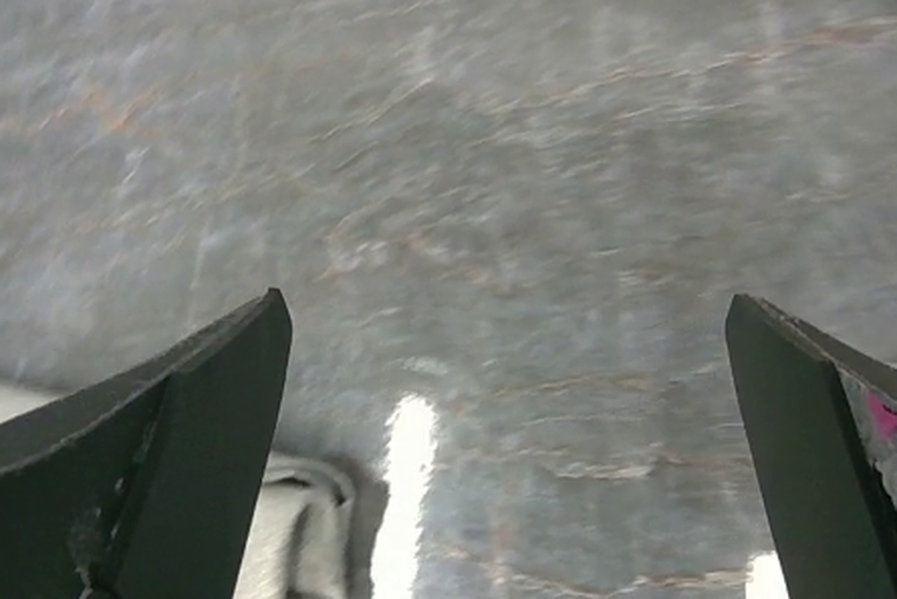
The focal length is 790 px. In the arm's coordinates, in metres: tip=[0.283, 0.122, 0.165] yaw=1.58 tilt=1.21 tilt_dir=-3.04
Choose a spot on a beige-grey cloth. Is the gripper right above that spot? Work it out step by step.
Beige-grey cloth: pixel (289, 595)
Where the gripper would land: (605, 392)
Offset right in the image ≈ -0.107 m
Offset up in the image ≈ -0.067 m
Image right, in the arm's axes = (cos(yaw), sin(yaw)) = (cos(1.58), sin(1.58)) = (-0.009, 1.000)
Image up, in the arm's axes = (-sin(yaw), cos(yaw)) = (-1.000, -0.009)
Move = offset right * image right + offset up * image up = -0.107 * (-0.009, 1.000) + (-0.067) * (-1.000, -0.009) = (0.068, -0.106) m
New position = tip + move = (0.283, 0.122) + (0.068, -0.106) = (0.351, 0.016) m
Length of the move = sqrt(0.068^2 + (-0.106)^2) = 0.126 m
Lined up (within 0.02 m)? 0.126 >= 0.02, so no
